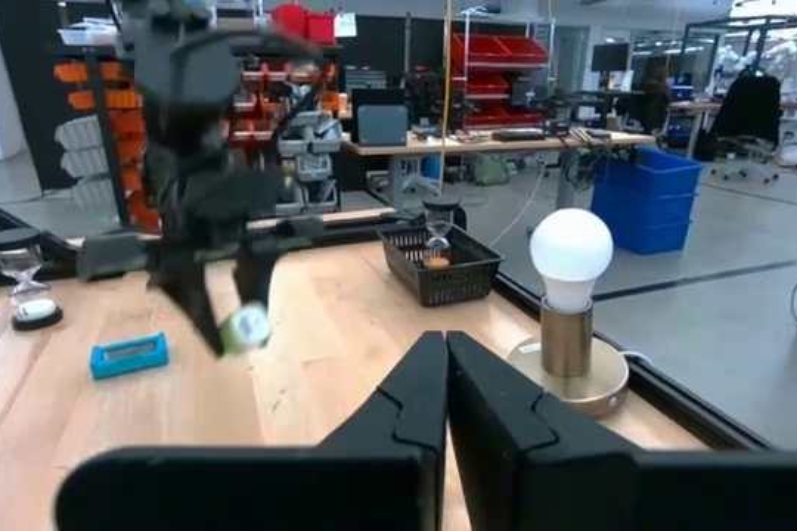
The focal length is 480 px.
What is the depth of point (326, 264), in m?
0.679
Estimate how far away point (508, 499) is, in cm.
6.3
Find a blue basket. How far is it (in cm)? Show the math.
Pixel: (664, 174)
Edge pixels: (604, 160), (696, 181)
Size in pixels = sqrt((696 - 604)^2 + (181 - 160)^2) = 94 px
Physical size ≈ 56.9 cm
Depth = focal length * physical size / size in pixels = 480 * 56.9 / 94 = 290.6 cm
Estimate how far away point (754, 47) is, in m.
4.744
